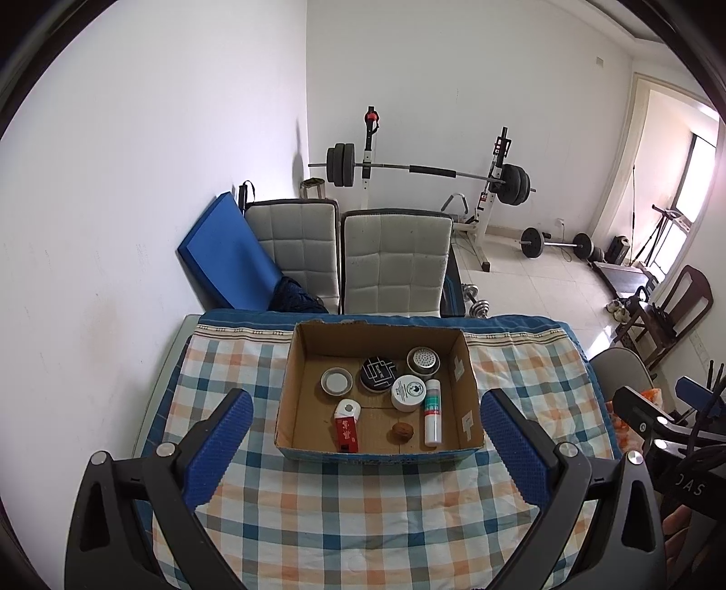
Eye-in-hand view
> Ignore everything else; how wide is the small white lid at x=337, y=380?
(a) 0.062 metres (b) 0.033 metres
a
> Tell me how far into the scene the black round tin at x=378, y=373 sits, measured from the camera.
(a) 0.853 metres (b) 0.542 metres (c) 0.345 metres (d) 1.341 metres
b
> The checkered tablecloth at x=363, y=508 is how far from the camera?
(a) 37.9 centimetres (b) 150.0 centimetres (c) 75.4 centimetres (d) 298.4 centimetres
a
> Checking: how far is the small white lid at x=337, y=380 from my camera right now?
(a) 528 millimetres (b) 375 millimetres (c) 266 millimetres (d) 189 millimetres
a
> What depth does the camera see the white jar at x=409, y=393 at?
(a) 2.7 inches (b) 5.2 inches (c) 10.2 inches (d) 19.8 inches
d
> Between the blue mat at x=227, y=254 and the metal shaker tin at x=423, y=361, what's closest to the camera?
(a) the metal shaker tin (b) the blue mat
a
